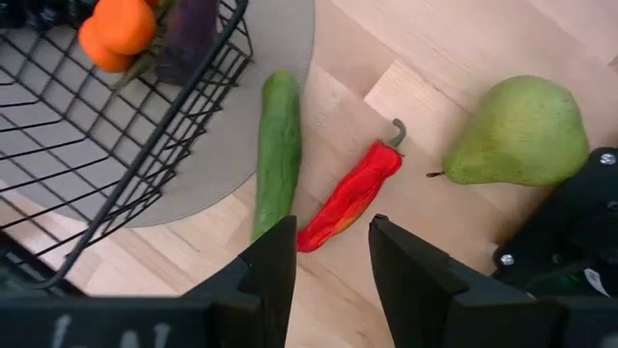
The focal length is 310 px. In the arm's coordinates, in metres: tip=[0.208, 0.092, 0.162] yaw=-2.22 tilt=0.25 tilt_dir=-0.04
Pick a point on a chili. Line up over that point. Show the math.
Chili: at (350, 196)
Spot straight below the gripper: (351, 162)
Gap right in the image ≈ 0.000 m
Gap up in the image ≈ -0.024 m
Image right, in the arm's axes = (cos(yaw), sin(yaw)) = (cos(-2.22), sin(-2.22)) = (-0.605, -0.797)
Image up, in the arm's axes = (-sin(yaw), cos(yaw)) = (0.797, -0.605)
Move = gap right × image right + gap up × image up = 0.000 × (-0.605, -0.797) + (-0.024) × (0.797, -0.605) = (-0.019, 0.015) m
Target = tip + move = (0.208, 0.092) + (-0.019, 0.015) = (0.189, 0.107) m
Distance to move = √((-0.019)² + 0.015²) = 0.024 m
Lined up to begin with (within 0.02 m)? 0.024 ≥ 0.02, so no
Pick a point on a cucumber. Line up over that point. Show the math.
Cucumber: at (277, 150)
Spot straight below the gripper: (351, 162)
Gap right in the image ≈ -0.059 m
Gap up in the image ≈ 0.014 m
Image right, in the arm's axes = (cos(yaw), sin(yaw)) = (cos(-2.22), sin(-2.22)) = (-0.605, -0.797)
Image up, in the arm's axes = (-sin(yaw), cos(yaw)) = (0.797, -0.605)
Move = gap right × image right + gap up × image up = -0.059 × (-0.605, -0.797) + 0.014 × (0.797, -0.605) = (0.047, 0.039) m
Target = tip + move = (0.208, 0.092) + (0.047, 0.039) = (0.255, 0.131) m
Distance to move = √(0.047² + 0.039²) = 0.061 m
Lined up to begin with (within 0.02 m)? 0.061 ≥ 0.02, so no
